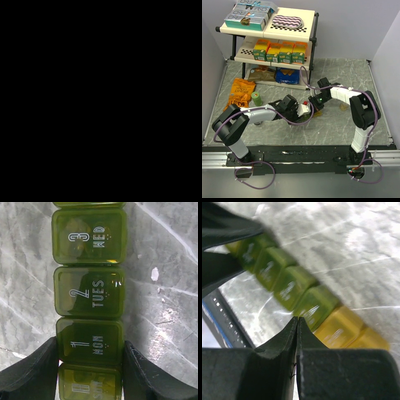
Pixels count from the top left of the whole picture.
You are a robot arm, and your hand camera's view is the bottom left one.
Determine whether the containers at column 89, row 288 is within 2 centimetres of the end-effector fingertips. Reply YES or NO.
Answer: NO.
